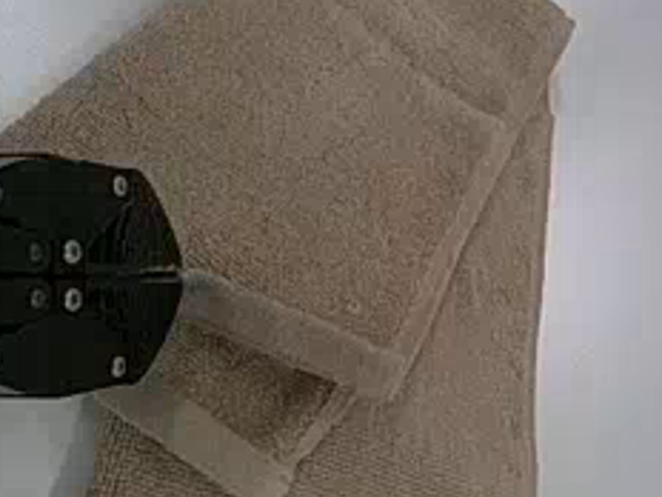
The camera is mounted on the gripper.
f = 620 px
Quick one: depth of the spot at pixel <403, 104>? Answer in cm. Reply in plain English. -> The spot at pixel <403, 104> lies at roughly 30.2 cm from the camera.
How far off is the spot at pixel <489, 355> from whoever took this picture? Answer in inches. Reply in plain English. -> From where the picture was taken, the spot at pixel <489, 355> is about 10.6 in away.
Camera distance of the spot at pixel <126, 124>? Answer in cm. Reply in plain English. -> The distance from the camera to the spot at pixel <126, 124> is 24.9 cm.
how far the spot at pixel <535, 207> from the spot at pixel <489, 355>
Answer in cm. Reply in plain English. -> The segment joining the spot at pixel <535, 207> and the spot at pixel <489, 355> has a length of 8.9 cm.
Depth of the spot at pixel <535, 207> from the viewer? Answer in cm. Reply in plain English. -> From where the picture was taken, the spot at pixel <535, 207> is about 31.4 cm away.
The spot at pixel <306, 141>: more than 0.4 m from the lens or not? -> Nope.
